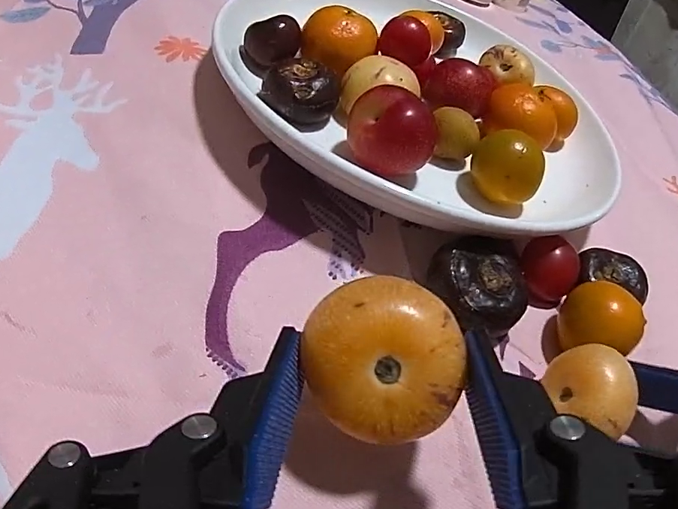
[request] Grasp planning: width of the orange-yellow fruit at pixel (382,346) (m)? Tell me briefly.
[reply] Around 0.041 m across.
[request] Which one is farther, camera-wise: the white oval plate or the orange-yellow fruit at pixel (382,346)? Answer in a sentence.
[reply] The white oval plate is the farther one.
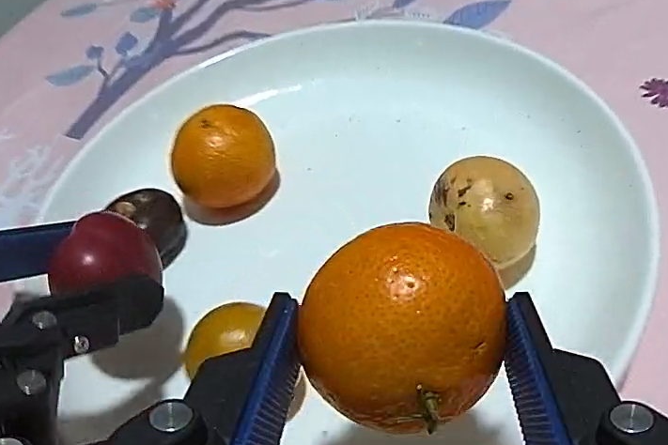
[request] Grasp planning: width of the large orange at pixel (402,316) (m)? Tell me briefly.
[reply] Around 0.041 m across.
[request] Which one is farther, camera-wise: the large orange at pixel (402,316) or the white oval plate? Answer in a sentence.
[reply] The white oval plate is the farther one.
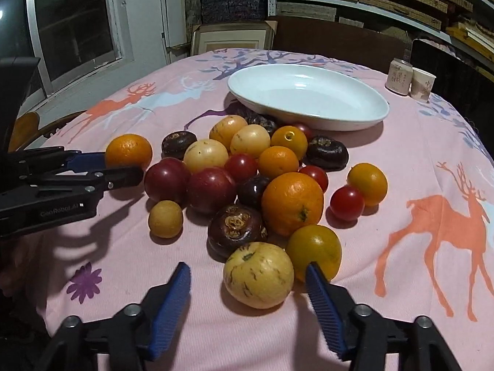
[request] Grasp planning: width of the pale yellow fruit at pixel (258,272) (m)? Tell me briefly.
[reply] Around 0.038 m across.
[request] Which one is farther, camera-wise: the pale yellow fruit at pixel (258,272) or the plate? Answer in a sentence.
[reply] The plate is the farther one.
